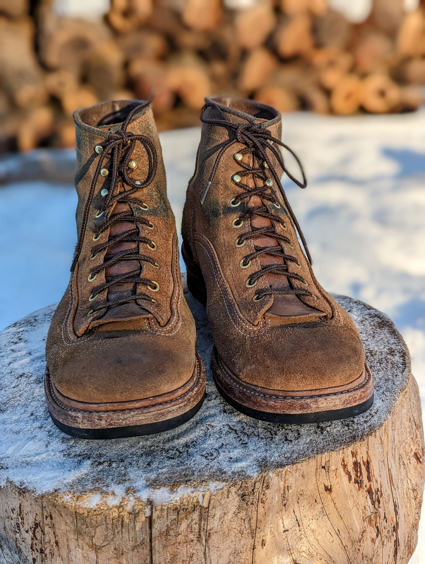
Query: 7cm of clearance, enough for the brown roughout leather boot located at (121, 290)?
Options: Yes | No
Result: No
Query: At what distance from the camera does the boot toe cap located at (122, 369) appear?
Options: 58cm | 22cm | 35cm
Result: 58cm
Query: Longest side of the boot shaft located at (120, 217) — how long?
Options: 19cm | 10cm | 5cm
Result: 19cm
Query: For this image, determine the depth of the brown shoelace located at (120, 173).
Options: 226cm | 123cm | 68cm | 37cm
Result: 68cm
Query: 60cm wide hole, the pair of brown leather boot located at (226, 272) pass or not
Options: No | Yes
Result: Yes
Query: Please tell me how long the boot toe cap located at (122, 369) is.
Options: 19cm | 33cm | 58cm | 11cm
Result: 11cm
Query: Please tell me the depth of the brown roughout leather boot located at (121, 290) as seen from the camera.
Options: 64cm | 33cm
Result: 64cm
